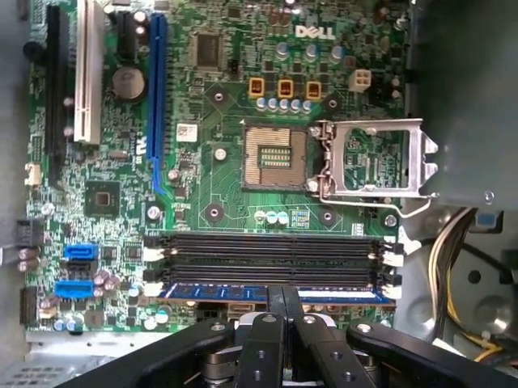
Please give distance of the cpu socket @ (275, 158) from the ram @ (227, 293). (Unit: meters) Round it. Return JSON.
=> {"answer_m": 0.09}
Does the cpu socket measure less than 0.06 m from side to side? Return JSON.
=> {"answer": true}
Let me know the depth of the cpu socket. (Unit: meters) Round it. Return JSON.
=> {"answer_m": 0.21}
